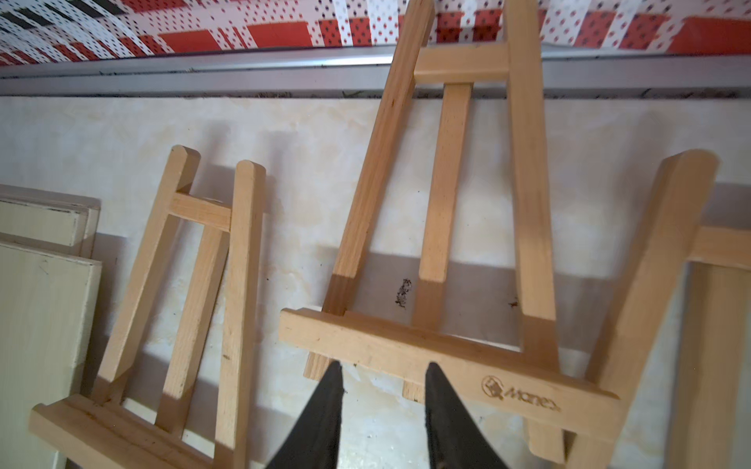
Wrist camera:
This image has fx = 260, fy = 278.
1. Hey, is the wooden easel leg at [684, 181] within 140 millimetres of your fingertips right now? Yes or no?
No.
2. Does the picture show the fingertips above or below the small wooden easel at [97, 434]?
Above.
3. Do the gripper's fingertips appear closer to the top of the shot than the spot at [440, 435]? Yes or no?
Yes.
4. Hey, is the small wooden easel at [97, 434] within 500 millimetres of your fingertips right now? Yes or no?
Yes.
